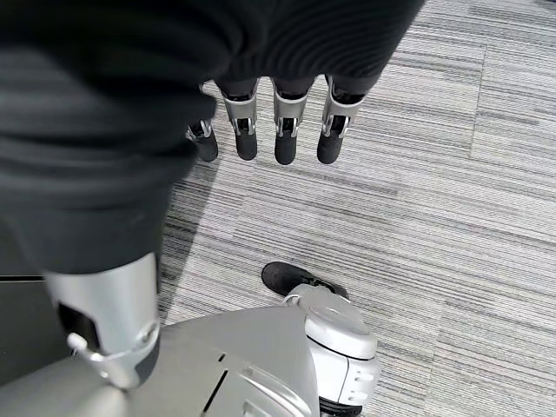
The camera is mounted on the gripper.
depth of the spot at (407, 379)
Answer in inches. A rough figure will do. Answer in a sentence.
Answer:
The range from the camera to the spot at (407, 379) is 20 inches.
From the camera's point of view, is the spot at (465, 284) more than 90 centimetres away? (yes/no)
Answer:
no
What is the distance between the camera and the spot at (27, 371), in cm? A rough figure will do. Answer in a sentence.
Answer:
From the viewpoint of this photo, the spot at (27, 371) is 31 centimetres away.
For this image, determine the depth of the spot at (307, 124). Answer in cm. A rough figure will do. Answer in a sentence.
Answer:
From the lens, the spot at (307, 124) is about 64 centimetres away.
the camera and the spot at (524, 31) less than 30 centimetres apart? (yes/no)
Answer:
no
